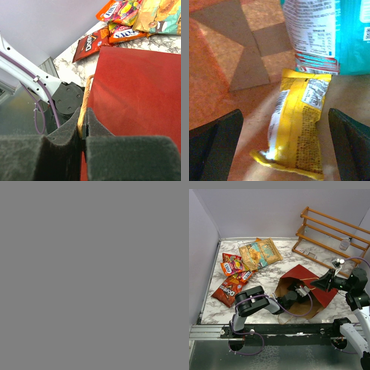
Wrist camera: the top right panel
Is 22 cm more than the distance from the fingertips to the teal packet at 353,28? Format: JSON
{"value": true}
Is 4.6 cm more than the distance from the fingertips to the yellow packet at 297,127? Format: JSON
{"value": true}
